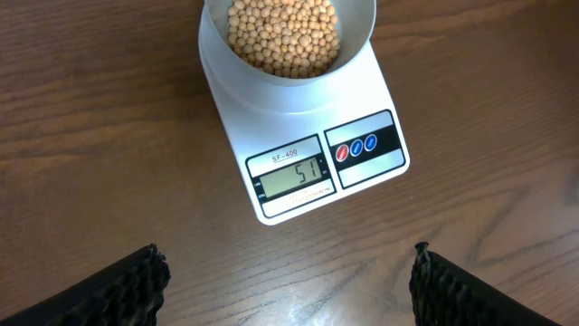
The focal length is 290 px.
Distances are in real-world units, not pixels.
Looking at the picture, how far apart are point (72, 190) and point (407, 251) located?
1.002 feet

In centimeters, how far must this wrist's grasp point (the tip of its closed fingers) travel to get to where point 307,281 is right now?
18.8

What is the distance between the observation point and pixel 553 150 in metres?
0.321

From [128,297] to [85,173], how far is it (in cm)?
21.5

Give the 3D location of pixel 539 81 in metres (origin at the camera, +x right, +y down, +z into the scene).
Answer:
(0.278, -0.091, 0.326)

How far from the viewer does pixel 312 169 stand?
10.19 inches

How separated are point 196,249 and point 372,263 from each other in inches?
6.38

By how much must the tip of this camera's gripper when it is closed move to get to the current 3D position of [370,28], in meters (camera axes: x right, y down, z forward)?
(0.057, -0.129, 0.112)

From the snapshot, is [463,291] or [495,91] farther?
[495,91]

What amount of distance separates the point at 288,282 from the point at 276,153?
11.7 centimetres

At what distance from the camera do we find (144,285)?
8.5 cm

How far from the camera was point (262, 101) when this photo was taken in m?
0.239

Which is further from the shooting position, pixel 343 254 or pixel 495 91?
pixel 495 91

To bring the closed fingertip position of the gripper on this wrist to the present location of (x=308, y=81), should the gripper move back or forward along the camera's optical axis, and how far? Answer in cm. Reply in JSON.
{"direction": "forward", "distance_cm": 10.5}

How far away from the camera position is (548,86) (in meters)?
0.328

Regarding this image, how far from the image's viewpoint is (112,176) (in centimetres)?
24.9

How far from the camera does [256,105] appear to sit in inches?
9.51

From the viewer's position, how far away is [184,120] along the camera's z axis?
0.263 metres

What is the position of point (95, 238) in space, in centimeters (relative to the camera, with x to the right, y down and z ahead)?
(-16.4, 6.3, 24.3)

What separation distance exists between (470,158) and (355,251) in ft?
0.512

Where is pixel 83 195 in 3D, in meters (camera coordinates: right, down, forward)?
(-0.175, 0.027, 0.245)

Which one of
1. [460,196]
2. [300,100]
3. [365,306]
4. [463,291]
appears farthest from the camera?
[460,196]

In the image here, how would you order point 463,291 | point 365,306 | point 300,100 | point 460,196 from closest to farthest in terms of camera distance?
1. point 463,291
2. point 300,100
3. point 365,306
4. point 460,196

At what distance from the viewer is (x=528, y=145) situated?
1.040 feet

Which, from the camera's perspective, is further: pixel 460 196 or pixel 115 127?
pixel 460 196

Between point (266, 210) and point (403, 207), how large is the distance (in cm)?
13.6

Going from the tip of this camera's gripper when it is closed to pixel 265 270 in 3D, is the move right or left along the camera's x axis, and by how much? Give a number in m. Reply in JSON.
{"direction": "left", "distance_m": 0.023}
